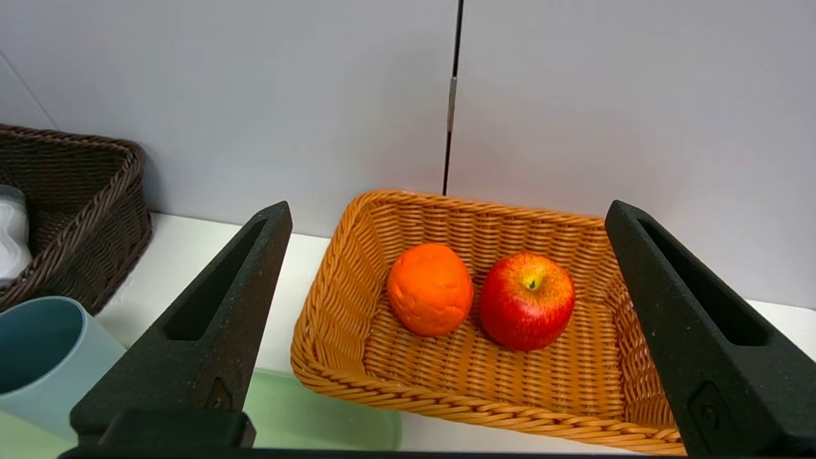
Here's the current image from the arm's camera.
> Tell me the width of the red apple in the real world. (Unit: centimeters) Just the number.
7.1
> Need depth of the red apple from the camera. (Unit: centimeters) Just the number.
32.0
